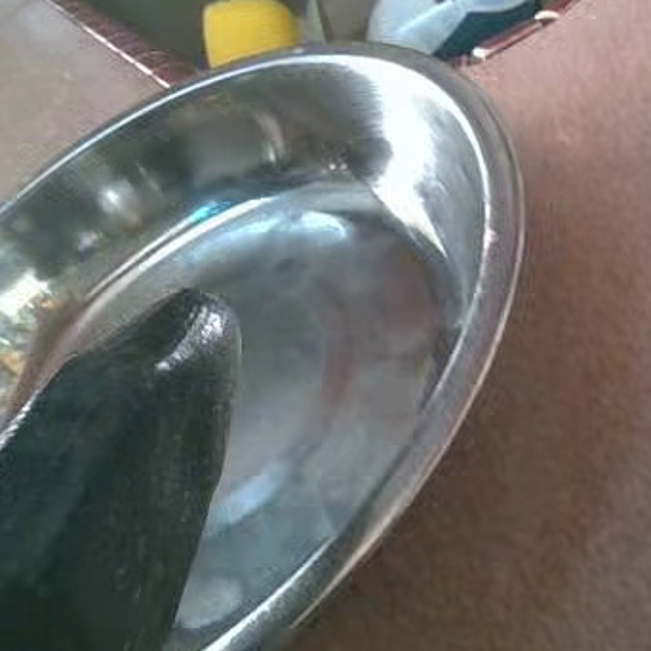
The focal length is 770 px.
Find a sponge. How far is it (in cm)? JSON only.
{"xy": [256, 25], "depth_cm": 41.7}
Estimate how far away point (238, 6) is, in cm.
42.6
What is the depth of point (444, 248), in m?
0.147
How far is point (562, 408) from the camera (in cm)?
11.6
